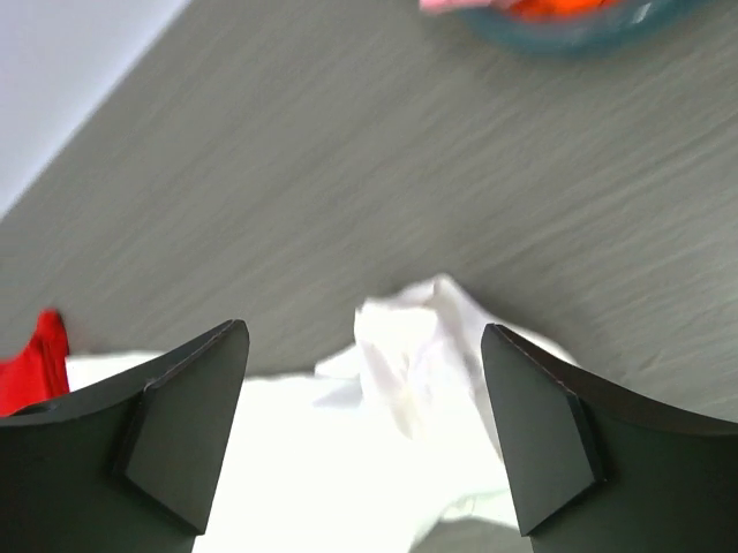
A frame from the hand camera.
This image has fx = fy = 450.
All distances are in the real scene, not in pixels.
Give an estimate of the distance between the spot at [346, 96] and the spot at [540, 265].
~8.4 inches
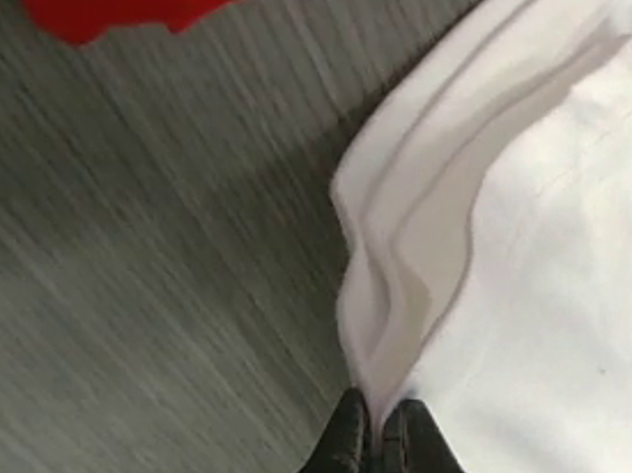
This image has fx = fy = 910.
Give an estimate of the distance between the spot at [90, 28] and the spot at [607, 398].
~6.3 inches
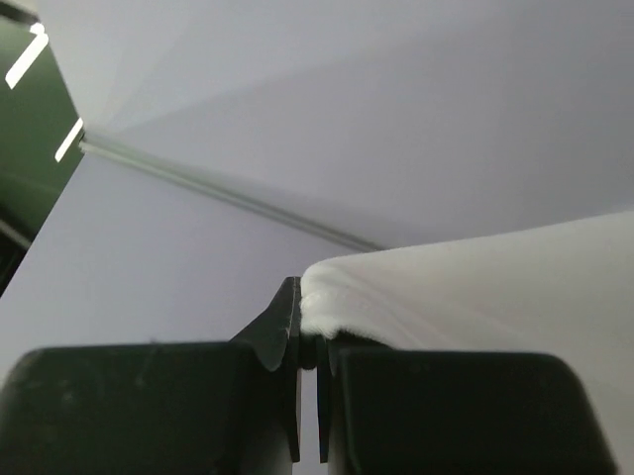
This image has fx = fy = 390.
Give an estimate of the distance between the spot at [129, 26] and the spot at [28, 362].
~23.9 inches
